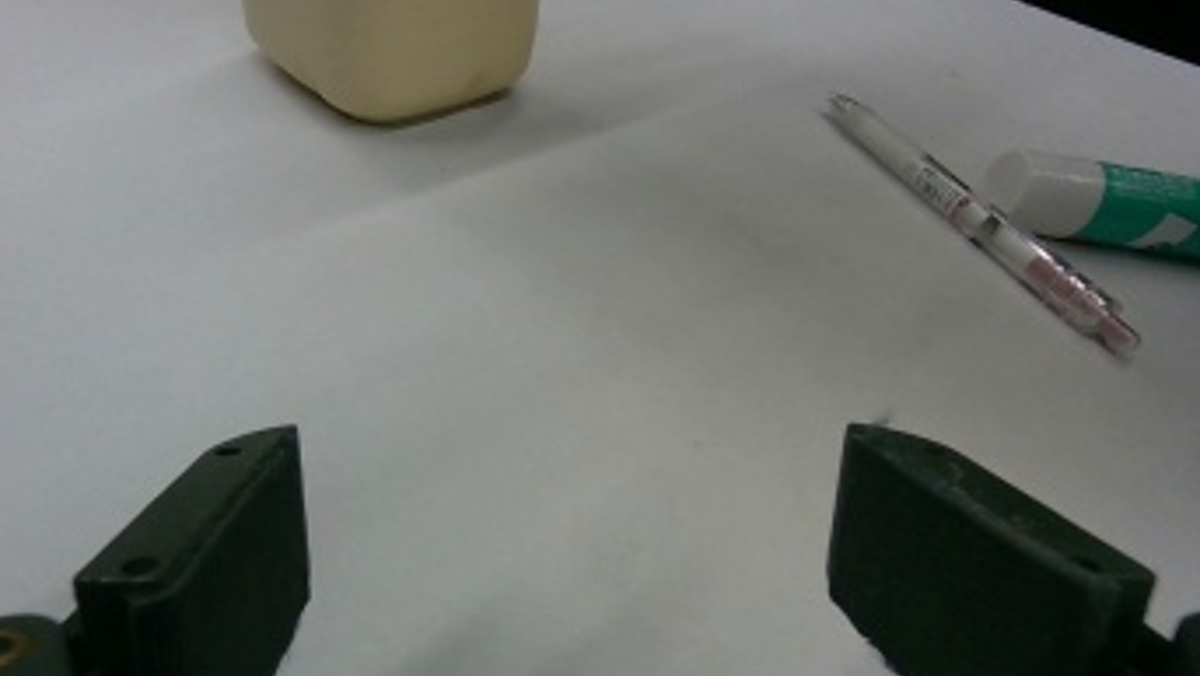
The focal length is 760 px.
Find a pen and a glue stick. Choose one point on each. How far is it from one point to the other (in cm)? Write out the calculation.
Pen: pixel (1065, 288), depth ≈ 22.9 cm
Glue stick: pixel (1079, 197), depth ≈ 24.5 cm
Offset across the image ≈ 3.6 cm
Depth offset = 24.5 - 22.9 = 1.6 cm
Straight-line distance = √(offset across the image² + depth offset²) = √(3.6² + 1.6²) = 3.9 cm
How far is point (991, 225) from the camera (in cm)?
24.8
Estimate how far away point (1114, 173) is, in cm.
24.7
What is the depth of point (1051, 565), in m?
0.065
